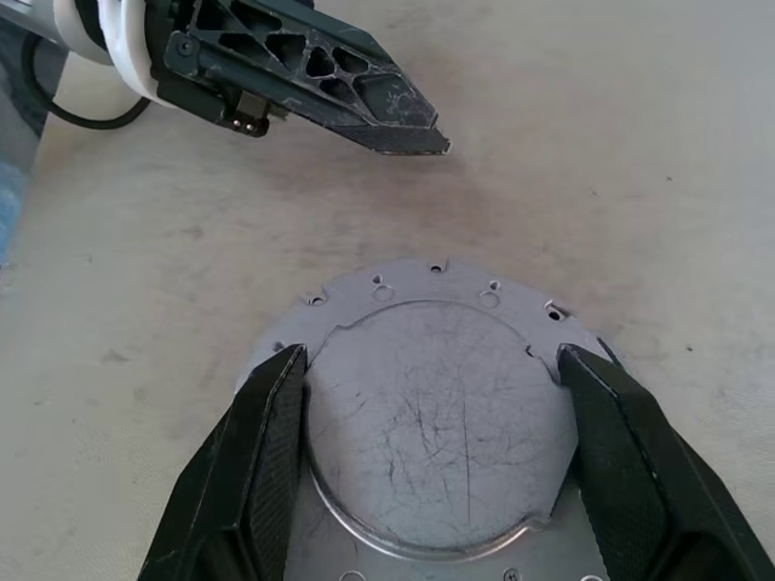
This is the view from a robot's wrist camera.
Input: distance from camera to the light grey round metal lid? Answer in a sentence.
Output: It's roughly 95 millimetres from the lens.
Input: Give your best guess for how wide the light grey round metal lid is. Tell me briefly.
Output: The light grey round metal lid: about 69 millimetres.
